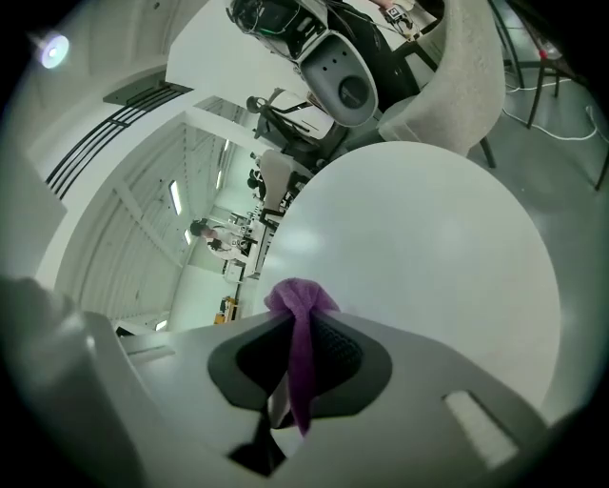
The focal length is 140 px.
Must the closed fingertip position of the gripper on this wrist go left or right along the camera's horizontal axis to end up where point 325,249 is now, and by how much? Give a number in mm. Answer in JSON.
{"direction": "right", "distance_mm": 37}

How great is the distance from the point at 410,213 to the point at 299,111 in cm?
199.0

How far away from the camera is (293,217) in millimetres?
325

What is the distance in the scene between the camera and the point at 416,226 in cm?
9.7

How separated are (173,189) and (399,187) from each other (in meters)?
3.741

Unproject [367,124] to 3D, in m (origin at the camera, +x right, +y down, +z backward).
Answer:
(0.748, -1.343, -1.327)

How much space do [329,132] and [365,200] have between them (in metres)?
1.936

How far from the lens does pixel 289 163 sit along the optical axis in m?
0.719

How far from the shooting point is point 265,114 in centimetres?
100.6

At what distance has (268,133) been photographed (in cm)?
156.7

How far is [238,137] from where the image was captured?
1962 millimetres

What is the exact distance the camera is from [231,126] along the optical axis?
1863mm

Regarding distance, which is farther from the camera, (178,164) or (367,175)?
(178,164)

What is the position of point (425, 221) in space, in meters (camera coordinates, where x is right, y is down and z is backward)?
(0.095, -0.014, -0.091)

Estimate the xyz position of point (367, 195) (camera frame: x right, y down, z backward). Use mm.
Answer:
(73, -50, -151)

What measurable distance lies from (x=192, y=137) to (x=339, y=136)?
329.2cm

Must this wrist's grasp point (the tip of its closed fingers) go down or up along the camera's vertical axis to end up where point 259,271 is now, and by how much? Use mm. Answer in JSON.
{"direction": "down", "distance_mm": 280}

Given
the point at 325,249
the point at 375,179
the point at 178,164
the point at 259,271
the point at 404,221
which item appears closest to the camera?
the point at 404,221

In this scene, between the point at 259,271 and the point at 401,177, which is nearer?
the point at 401,177

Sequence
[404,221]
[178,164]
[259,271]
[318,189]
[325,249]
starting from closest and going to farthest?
[404,221]
[325,249]
[318,189]
[259,271]
[178,164]

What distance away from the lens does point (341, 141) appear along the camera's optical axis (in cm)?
165.6

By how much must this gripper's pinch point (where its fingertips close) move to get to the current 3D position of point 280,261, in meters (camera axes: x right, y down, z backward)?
(-0.045, -0.004, -0.207)

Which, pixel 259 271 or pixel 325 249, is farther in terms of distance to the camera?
pixel 259 271

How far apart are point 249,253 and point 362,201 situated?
181.7 cm

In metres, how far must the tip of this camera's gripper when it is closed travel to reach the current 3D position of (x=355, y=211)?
0.124

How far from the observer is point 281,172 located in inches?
33.38
